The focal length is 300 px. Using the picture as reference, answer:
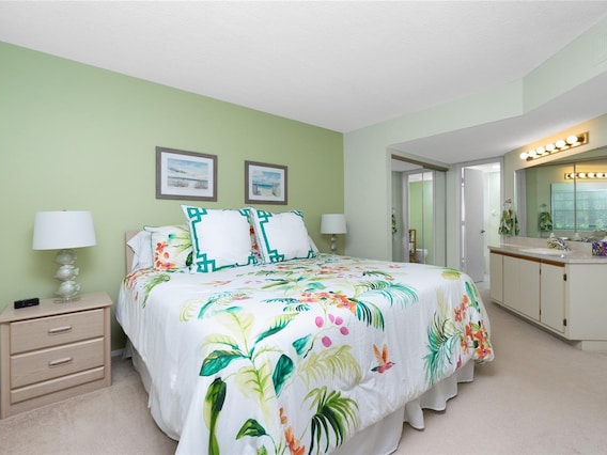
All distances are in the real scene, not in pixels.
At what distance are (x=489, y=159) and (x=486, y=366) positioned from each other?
11.1 feet

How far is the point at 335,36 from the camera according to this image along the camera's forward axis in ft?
6.81

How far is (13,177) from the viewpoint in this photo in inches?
87.6

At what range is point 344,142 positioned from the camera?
4352 millimetres

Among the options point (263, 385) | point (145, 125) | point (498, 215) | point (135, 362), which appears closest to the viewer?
point (263, 385)

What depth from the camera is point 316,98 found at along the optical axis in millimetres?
3129

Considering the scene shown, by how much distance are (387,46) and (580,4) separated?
114cm

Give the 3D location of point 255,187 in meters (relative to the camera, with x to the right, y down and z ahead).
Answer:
(-0.53, -0.45, 3.42)

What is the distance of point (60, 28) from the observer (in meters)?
2.06

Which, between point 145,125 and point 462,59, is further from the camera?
point 145,125

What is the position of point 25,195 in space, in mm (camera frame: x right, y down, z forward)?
(-1991, -227, 2262)

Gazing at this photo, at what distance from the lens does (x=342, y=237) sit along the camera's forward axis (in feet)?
14.3

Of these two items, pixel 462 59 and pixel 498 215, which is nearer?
pixel 462 59

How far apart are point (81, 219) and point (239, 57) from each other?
162 centimetres

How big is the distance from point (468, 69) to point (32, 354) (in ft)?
12.1

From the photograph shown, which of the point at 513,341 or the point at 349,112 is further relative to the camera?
the point at 349,112

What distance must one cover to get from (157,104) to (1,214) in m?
1.42

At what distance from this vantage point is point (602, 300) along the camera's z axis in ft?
8.22

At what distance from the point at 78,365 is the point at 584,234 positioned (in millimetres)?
4552

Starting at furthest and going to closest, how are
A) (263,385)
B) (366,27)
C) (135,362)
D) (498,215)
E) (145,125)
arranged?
(498,215), (145,125), (135,362), (366,27), (263,385)

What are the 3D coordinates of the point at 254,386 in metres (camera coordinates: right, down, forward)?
(-0.15, 0.51, 0.97)

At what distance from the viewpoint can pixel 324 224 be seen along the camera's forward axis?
3.79 meters

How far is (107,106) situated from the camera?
101 inches
